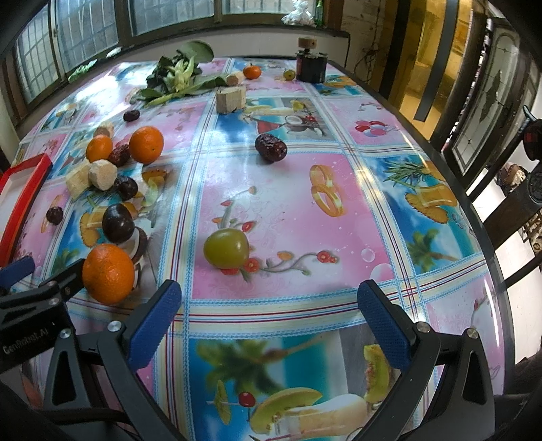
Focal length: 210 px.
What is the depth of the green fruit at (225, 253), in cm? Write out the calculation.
Real size: about 2.1 cm
Opposite edges: (225, 269), (227, 228)
Size in pixels = sqrt((227 - 225)^2 + (269 - 228)^2) = 41 px
Distance = focal length * real size / size in pixels = 210 * 2.1 / 41 = 10.8 cm
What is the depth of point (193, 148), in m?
0.178
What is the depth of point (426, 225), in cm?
13.0
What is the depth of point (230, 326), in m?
0.097
